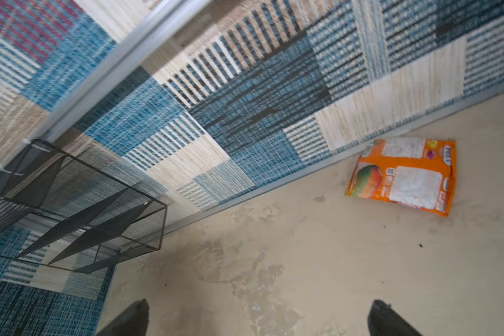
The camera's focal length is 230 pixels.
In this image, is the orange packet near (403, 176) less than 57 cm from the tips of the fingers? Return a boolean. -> True
